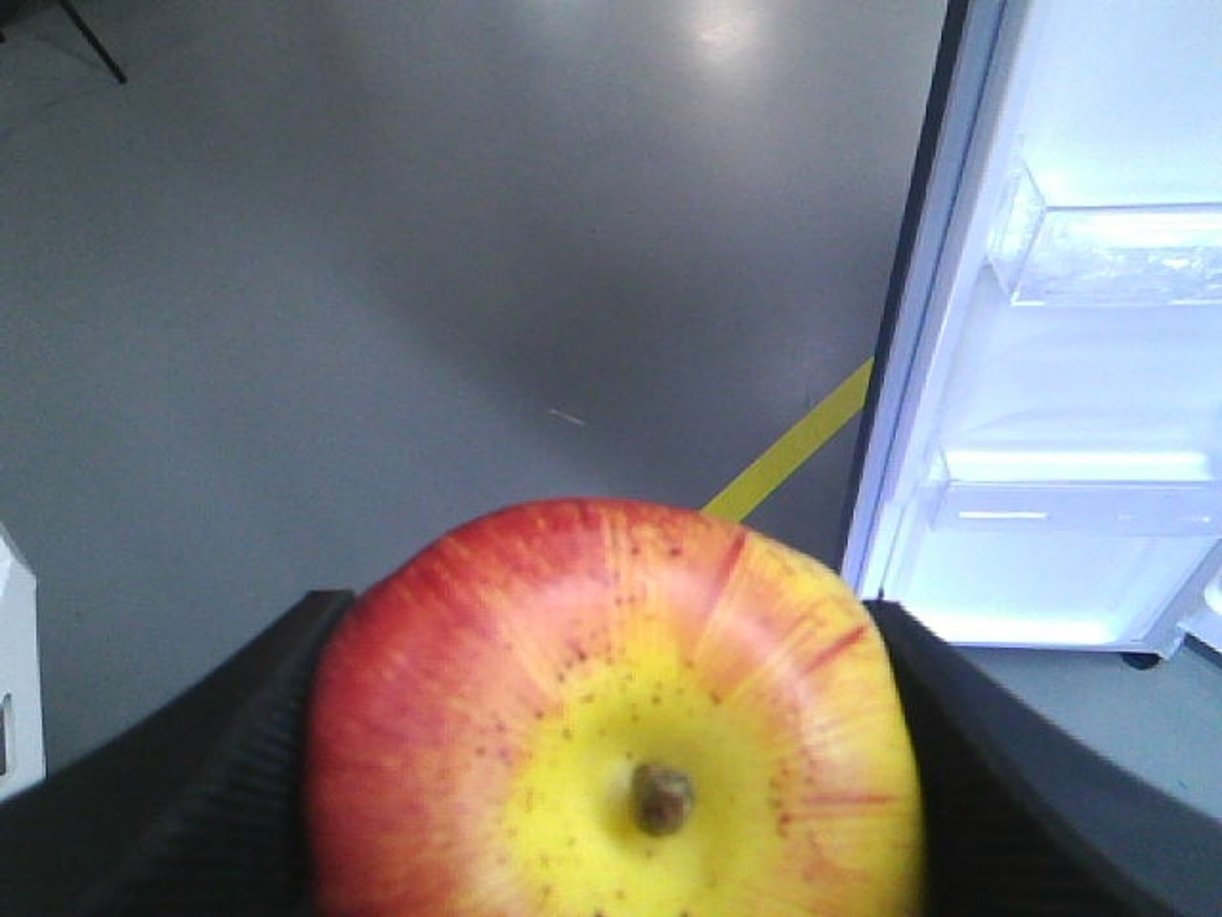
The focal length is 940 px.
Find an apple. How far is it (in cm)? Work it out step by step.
Location: (604, 707)
Edge pixels: (310, 707), (900, 707)
Span in pixels = 900 − 310 = 590 px
Actual span ≈ 6.0 cm
Depth = focal length × actual span ÷ span in pixels = 940 × 6.0 ÷ 590 = 9.6 cm
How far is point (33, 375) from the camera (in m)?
1.649
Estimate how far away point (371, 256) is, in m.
1.799
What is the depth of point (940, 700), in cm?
9.3
